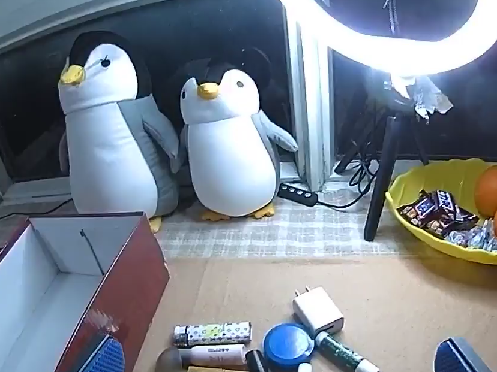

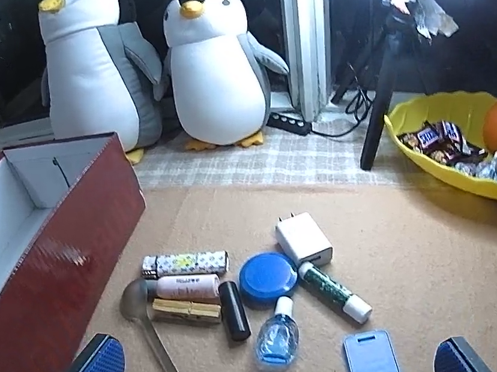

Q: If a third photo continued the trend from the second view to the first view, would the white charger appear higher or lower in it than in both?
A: lower
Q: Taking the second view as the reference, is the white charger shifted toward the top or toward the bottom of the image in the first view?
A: toward the bottom
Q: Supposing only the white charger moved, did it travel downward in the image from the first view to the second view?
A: no
